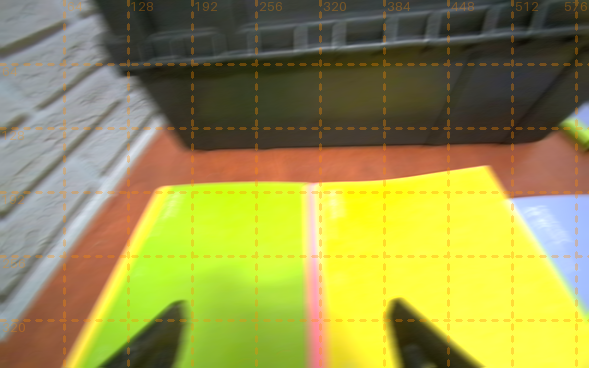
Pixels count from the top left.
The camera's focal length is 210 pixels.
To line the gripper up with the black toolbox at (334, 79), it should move 35 mm to the right and 86 mm up.
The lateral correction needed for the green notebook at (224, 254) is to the left.
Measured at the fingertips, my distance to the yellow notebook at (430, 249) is 113 mm.
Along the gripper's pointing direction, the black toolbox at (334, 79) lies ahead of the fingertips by 119 mm.
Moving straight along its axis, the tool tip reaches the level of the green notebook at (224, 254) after 60 mm.
